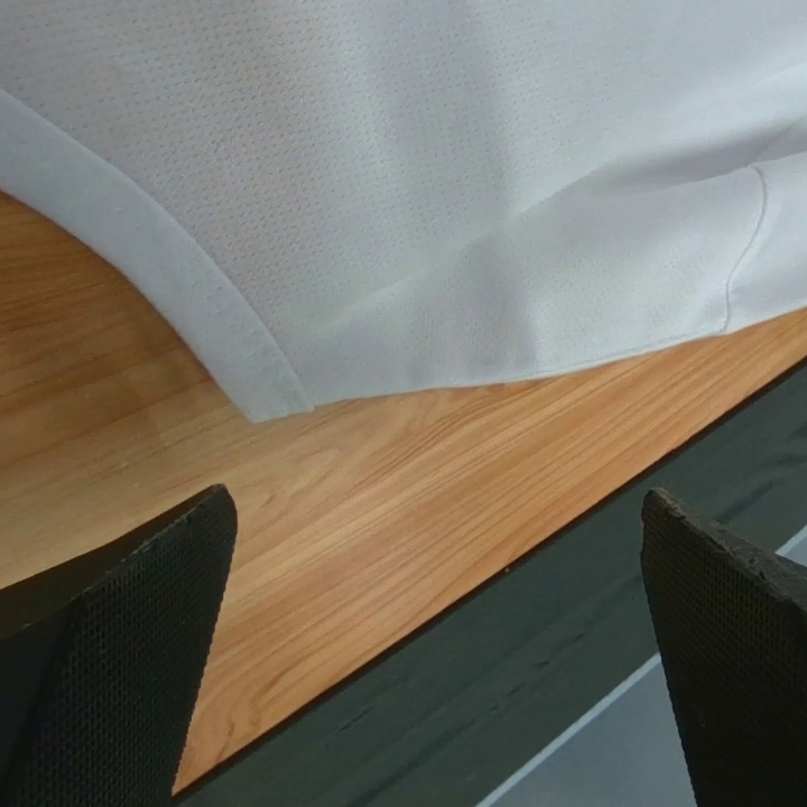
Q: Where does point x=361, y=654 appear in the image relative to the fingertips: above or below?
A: In the image, point x=361, y=654 is below the fingertips.
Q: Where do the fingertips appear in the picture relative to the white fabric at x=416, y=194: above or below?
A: The fingertips appear below the white fabric at x=416, y=194 in the picture.
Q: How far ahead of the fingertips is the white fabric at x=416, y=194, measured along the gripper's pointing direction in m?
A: It's 0.063 m.
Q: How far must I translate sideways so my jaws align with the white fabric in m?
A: Close to 0.005 m left.
